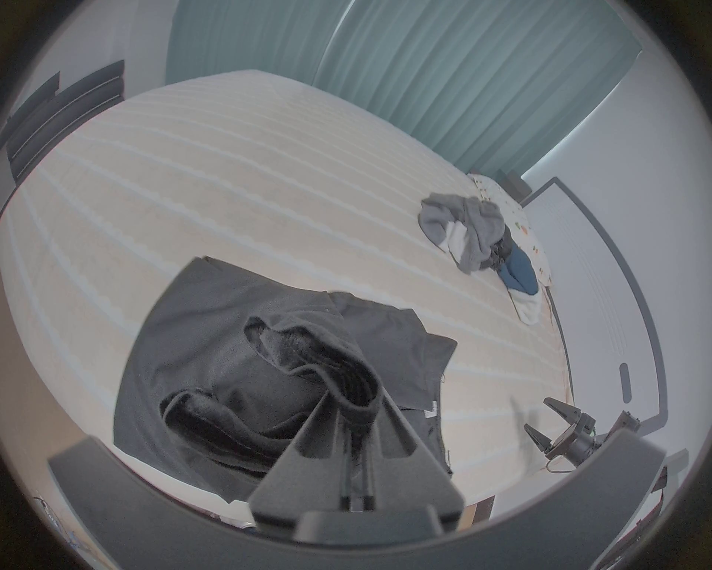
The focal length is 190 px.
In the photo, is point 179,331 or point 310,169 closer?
point 179,331

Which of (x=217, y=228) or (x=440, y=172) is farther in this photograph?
(x=440, y=172)

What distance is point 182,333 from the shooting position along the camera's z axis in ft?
0.416

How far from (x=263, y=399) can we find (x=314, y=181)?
343 millimetres

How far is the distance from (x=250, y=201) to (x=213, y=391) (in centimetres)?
24.6

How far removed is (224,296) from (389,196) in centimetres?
38.7

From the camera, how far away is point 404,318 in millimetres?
252

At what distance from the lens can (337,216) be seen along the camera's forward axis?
0.308m

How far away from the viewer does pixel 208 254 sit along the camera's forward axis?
19.1 cm

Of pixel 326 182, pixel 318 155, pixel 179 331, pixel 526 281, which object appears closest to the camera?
pixel 179 331

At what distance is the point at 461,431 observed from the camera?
0.223m

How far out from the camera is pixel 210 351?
13.2 centimetres

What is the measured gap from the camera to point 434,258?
0.375 metres

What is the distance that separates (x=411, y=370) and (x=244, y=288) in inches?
8.27

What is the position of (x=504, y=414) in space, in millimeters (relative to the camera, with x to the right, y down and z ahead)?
(294, 254, 273)

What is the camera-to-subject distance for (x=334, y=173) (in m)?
0.367

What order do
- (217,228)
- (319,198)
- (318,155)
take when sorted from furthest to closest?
(318,155) → (319,198) → (217,228)

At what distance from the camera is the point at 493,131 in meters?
0.963

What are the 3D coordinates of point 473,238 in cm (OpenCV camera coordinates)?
(26.7, -10.5, 38.5)

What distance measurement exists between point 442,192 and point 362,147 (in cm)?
31.6

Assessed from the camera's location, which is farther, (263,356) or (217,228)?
(217,228)

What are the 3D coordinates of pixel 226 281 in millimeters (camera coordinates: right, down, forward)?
(-126, -3, 169)

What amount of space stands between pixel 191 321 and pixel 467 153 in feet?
5.827
